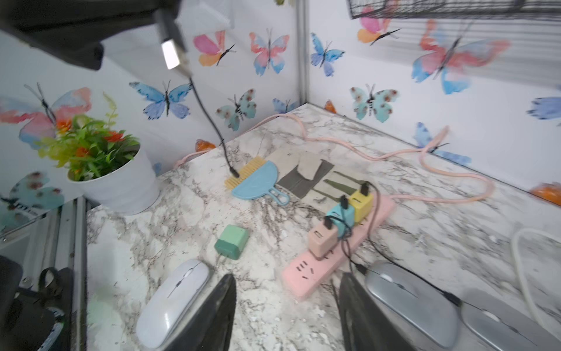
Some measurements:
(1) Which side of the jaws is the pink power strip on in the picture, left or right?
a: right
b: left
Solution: a: right
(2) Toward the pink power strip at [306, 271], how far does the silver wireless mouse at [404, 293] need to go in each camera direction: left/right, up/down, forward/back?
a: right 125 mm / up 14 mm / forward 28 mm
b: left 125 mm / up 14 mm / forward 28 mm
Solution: b: left 125 mm / up 14 mm / forward 28 mm
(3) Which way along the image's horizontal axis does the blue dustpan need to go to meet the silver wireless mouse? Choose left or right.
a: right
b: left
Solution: a: right
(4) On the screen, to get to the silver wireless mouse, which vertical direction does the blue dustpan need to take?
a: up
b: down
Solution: b: down
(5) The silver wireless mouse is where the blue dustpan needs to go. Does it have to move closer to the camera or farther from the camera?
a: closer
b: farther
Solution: a: closer
